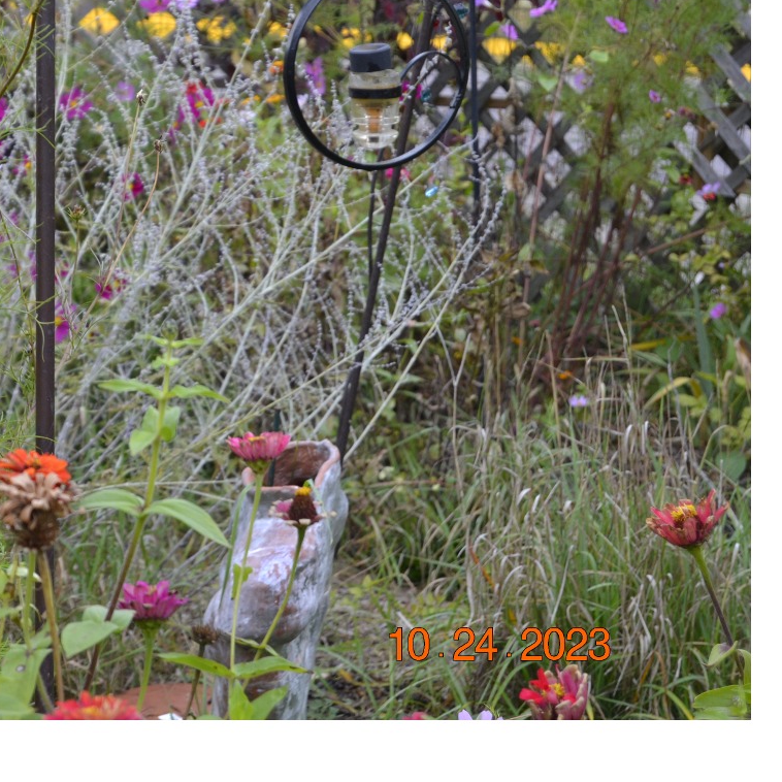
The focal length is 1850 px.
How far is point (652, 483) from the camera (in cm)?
216.5
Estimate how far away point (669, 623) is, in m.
1.950
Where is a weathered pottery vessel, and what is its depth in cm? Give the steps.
Position in the image: (275, 574)
Opposite edges: (255, 697), (307, 442)
Size in the image = √((307 − 255)² + (697 − 442)²) = 260 px
True size ≈ 24.1 cm
Depth = focal length × true size ÷ size in the image = 1850 × 24.1 ÷ 260 = 171.5 cm
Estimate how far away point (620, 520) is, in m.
2.064
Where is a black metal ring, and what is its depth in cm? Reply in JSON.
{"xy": [294, 54], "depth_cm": 154.4}
